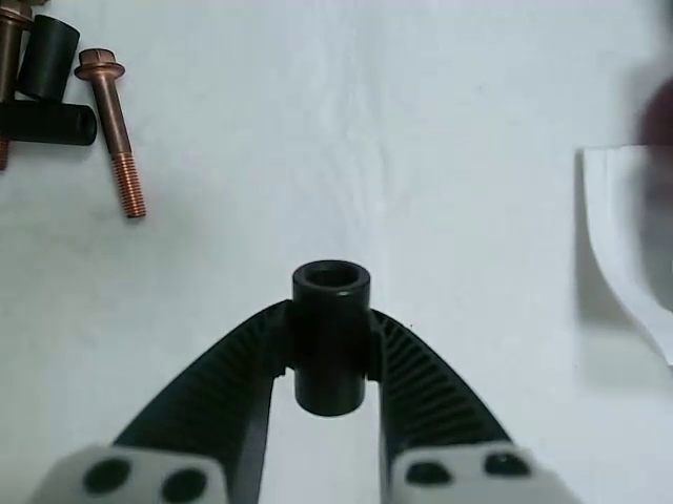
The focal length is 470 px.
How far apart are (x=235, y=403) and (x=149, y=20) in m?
0.199

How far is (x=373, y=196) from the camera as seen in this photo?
0.231 metres

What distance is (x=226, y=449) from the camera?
0.269 feet

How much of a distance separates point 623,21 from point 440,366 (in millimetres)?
230

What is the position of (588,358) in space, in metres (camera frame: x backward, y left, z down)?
(-0.242, -0.123, 0.054)

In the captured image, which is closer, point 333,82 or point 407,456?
point 407,456

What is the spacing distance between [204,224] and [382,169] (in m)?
0.089

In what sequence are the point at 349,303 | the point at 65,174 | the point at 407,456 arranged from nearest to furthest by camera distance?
the point at 407,456, the point at 349,303, the point at 65,174

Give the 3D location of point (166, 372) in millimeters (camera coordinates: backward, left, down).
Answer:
(-224, 85, 57)

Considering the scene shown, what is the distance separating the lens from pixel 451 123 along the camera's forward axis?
23.4 centimetres

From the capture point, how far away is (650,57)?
0.243 m

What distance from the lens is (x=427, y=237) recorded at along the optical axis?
0.767 feet

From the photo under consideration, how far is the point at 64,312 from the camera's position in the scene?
0.220m

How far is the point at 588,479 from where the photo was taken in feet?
0.793

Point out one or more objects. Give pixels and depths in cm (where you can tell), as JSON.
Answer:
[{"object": "upright black sleeve", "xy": [331, 289]}, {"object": "bolt", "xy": [110, 130], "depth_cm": 21.1}]

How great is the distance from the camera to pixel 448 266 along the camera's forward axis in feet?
0.771

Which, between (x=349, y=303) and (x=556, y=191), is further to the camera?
(x=556, y=191)

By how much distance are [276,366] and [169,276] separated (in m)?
0.123
